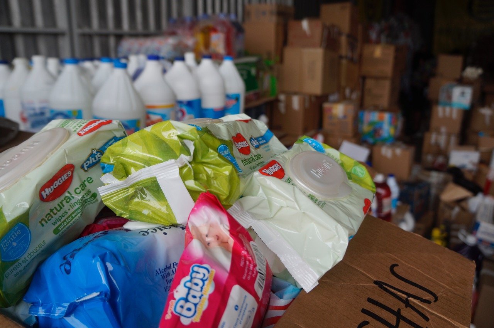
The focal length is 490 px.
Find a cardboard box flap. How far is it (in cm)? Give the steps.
Position in the image: (389, 284)
Endpoints: (288, 308), (472, 273)
Apparent span = sqrt((472 - 288)^2 + (308 - 273)^2) = 187 px
Real span: about 23.9 cm
Distance from the camera = focal length * real span / apparent span = 490 * 23.9 / 187 = 62.6 cm
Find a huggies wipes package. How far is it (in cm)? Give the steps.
Position in the image: (307, 206)
Endpoints: (285, 266), (329, 147)
Apparent span = sqrt((329 - 285)^2 + (266 - 147)^2) = 127 px
Real span: about 16.3 cm
Distance from the camera = focal length * real span / apparent span = 490 * 16.3 / 127 = 62.9 cm
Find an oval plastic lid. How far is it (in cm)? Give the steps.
Position in the image: (319, 175)
Endpoints: (290, 159), (351, 192)
Apparent span = sqrt((351 - 290)^2 + (192 - 159)^2) = 69 px
Real span: about 9.4 cm
Distance from the camera = focal length * real span / apparent span = 490 * 9.4 / 69 = 66.8 cm
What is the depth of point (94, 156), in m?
0.659
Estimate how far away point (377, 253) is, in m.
0.677
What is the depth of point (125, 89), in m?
0.865
